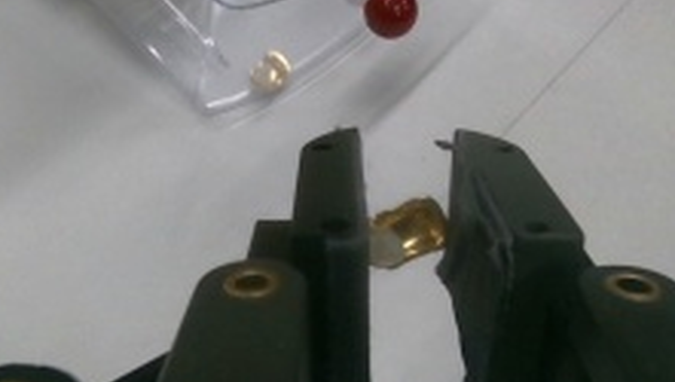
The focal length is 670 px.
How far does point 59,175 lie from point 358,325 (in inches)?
5.75

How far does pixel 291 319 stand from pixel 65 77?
0.180 metres

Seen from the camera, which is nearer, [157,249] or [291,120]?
[157,249]

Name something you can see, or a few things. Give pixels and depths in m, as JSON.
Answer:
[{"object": "pale bead", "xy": [270, 68], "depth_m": 0.233}]

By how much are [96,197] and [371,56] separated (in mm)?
107

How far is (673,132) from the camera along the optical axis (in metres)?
0.239

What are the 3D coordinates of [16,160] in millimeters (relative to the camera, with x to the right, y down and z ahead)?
(-97, -9, 206)

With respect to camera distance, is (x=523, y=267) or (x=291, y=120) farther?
(x=291, y=120)

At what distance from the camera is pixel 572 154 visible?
22.9 cm

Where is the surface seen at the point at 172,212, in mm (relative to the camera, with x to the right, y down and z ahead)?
(-49, 7, 202)

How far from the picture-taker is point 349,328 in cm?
8.9

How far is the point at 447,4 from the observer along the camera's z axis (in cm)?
26.2

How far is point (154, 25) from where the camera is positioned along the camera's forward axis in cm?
23.7

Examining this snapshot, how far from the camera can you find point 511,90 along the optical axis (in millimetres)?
242

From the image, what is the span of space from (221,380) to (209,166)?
0.501 feet

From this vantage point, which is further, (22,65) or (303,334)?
(22,65)

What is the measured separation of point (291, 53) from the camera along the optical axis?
0.232 meters

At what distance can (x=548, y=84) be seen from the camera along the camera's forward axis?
9.67 inches
